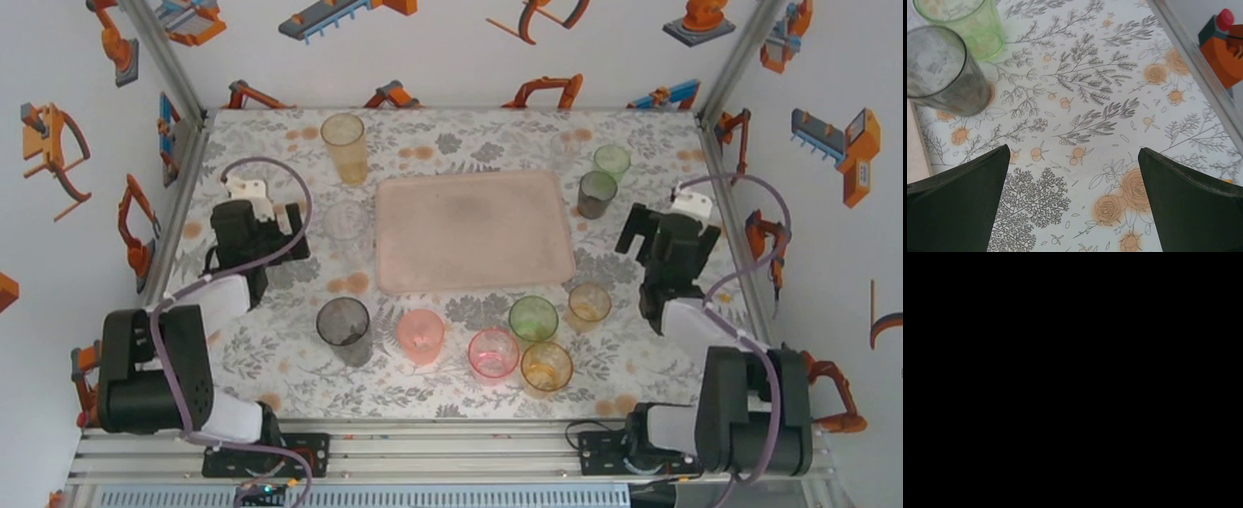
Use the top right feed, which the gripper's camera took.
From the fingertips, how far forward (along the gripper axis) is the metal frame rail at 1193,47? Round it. Roughly 20 centimetres ahead of the tips.
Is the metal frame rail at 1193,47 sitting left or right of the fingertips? right
